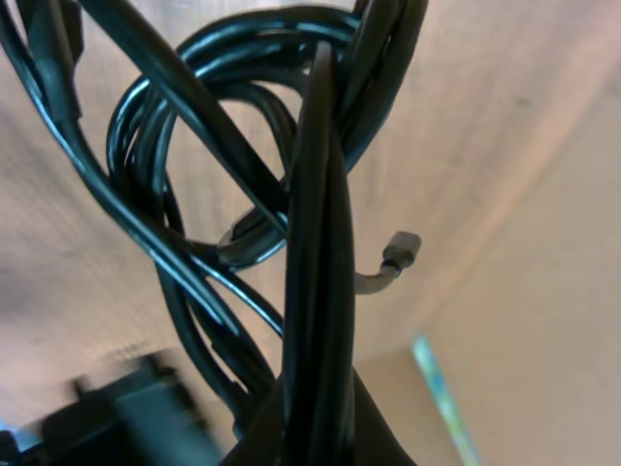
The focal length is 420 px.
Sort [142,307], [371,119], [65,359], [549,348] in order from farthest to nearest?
[549,348] > [65,359] > [142,307] > [371,119]

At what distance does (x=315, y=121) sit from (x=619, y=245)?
0.541 m

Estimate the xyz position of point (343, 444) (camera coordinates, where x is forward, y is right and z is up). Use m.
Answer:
(0.061, 0.005, -0.031)

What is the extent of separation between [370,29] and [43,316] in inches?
20.42

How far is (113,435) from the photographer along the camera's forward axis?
203 mm

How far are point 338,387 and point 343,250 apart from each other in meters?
0.023

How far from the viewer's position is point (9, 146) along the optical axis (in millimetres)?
305

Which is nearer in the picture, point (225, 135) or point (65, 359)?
point (225, 135)

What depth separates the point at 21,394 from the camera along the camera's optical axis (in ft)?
2.012

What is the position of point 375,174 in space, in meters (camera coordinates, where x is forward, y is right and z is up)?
(0.456, 0.071, 0.064)

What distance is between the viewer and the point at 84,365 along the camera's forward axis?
0.605 metres

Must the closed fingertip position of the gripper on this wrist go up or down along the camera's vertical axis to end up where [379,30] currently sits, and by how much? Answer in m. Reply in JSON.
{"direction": "up", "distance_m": 0.078}

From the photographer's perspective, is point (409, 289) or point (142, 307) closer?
point (142, 307)

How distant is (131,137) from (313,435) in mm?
100

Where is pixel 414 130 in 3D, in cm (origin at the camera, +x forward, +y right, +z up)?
(41.7, 10.4, 10.3)

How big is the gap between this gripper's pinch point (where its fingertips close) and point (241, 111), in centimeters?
28.9

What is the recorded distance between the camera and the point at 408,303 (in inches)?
31.81

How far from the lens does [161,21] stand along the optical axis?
26.7 cm

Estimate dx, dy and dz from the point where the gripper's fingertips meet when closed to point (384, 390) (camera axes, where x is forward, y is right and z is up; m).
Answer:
(0.890, 0.173, -0.337)

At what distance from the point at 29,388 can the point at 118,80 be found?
53.0 cm

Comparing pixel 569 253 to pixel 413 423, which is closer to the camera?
pixel 569 253

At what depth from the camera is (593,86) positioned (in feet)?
1.459

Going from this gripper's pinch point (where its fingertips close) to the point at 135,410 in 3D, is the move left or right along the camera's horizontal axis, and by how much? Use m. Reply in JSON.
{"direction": "left", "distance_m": 0.088}

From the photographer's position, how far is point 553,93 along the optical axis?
1.431ft

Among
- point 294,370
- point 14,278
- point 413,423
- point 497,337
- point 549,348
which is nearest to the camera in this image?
point 294,370

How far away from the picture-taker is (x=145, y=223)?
0.124 metres
